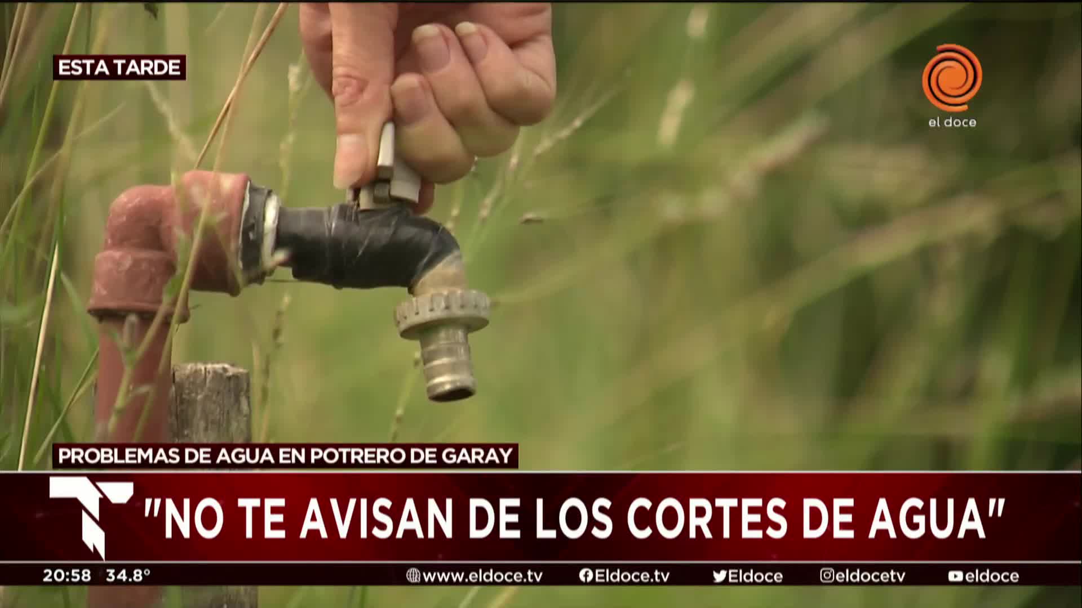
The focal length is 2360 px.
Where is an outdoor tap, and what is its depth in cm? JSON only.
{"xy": [378, 261], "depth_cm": 68.9}
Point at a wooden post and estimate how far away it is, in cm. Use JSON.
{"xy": [212, 422], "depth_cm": 69.0}
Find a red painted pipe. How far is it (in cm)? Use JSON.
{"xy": [142, 298], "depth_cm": 67.3}
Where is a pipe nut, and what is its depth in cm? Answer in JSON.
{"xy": [445, 339], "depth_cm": 68.2}
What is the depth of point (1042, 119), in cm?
86.3
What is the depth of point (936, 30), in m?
0.846
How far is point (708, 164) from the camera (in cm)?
86.2
